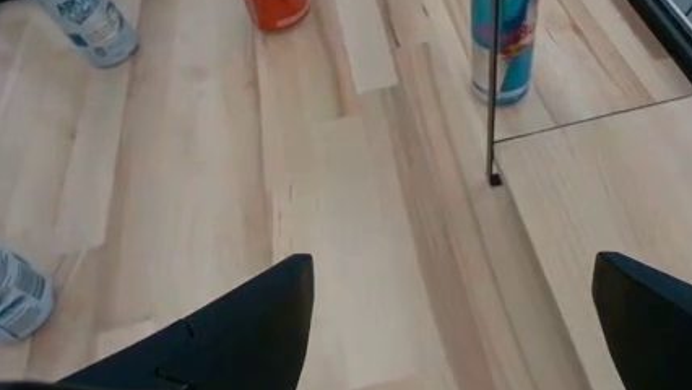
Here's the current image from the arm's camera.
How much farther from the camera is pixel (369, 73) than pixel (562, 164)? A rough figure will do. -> about 155 mm
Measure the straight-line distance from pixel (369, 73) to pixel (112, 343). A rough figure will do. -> about 318 mm
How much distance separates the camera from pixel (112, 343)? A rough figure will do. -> about 411 mm
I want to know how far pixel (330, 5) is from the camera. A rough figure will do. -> about 594 mm
